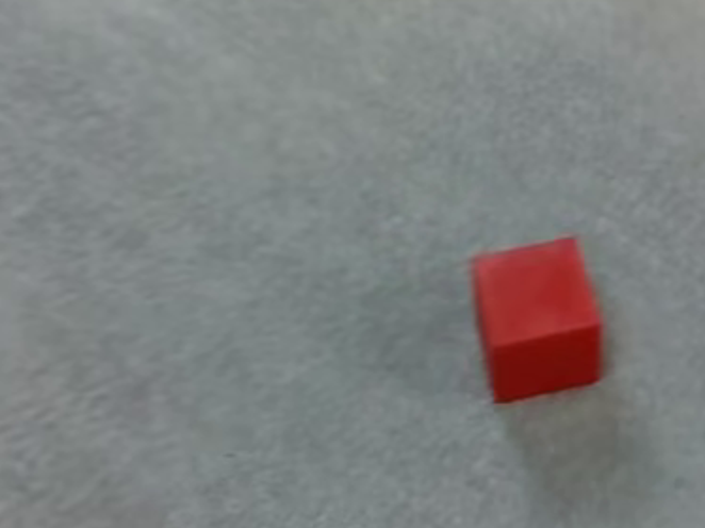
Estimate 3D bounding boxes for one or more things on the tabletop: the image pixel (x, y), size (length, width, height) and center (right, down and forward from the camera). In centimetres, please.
- red cube: [538, 313], [4.1, 4.0, 3.9], [6.5, 2.3, 40.6] cm

